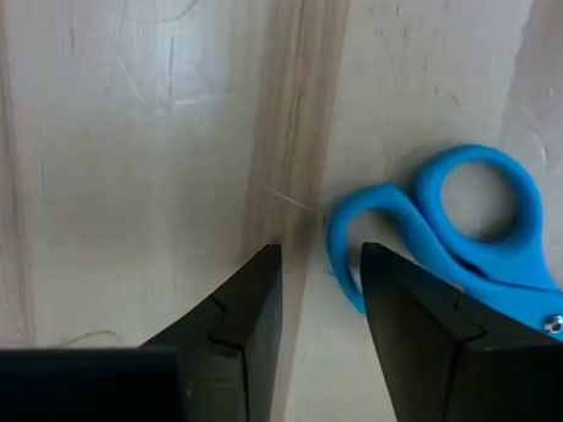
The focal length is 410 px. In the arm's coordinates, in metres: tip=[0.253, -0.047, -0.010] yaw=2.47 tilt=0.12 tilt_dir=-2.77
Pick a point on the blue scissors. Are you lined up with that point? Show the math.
Blue scissors: at (498, 269)
Going straight down, the gripper lands at: (329, 263)
Error right in the image ≈ 0.049 m
Error up in the image ≈ -0.003 m
Image right, in the arm's axes = (cos(yaw), sin(yaw)) = (cos(2.47), sin(2.47)) = (-0.783, 0.622)
Image up, in the arm's axes = (-sin(yaw), cos(yaw)) = (-0.622, -0.783)
Move = error right × image right + error up × image up = 0.049 × (-0.783, 0.622) + (-0.003) × (-0.622, -0.783) = (-0.037, 0.033) m
New position = tip + move = (0.253, -0.047) + (-0.037, 0.033) = (0.216, -0.014) m
Length of the move = √((-0.037)² + 0.033²) = 0.050 m
Lined up (within 0.02 m)? 0.050 ≥ 0.02, so no
